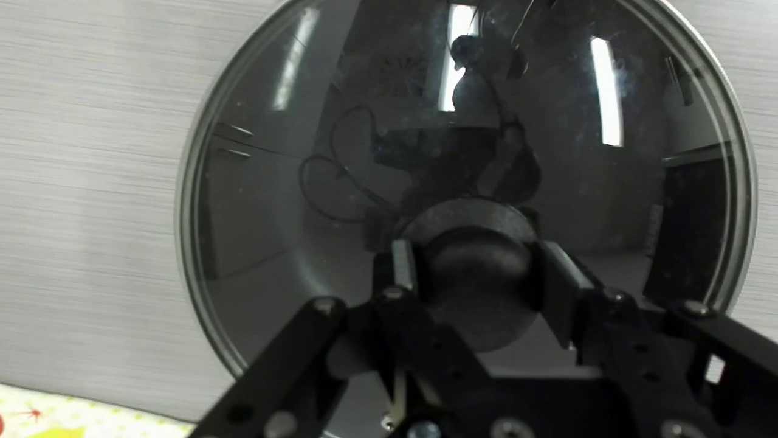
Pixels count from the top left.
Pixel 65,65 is 0mm above the table.
